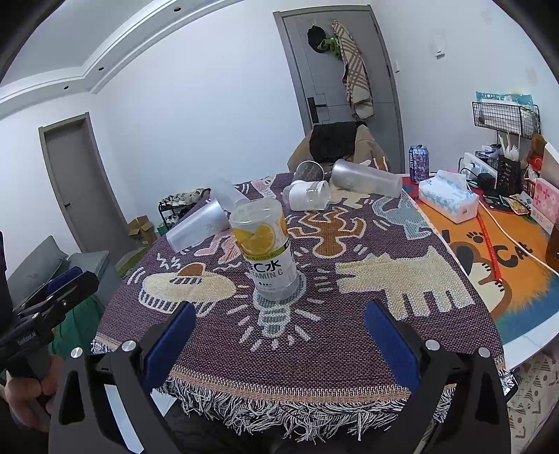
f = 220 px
Query: If image x increased to the left instead, would the x of the lemon-label cup minus the x of the tissue pack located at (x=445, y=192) be positive or negative?
Result: positive
Query: If the tissue pack is the target, which direction of camera turn would worsen the aim, right or left?
Result: left
Query: Suppose a sound pulse were emitted from the camera. Which would it hit later, the lemon-label cup or the tissue pack?
Result: the tissue pack
Query: In a nearest-first ordering of the tissue pack and the lemon-label cup by distance from the camera, would placing the lemon-label cup first be wrong or correct?
Result: correct
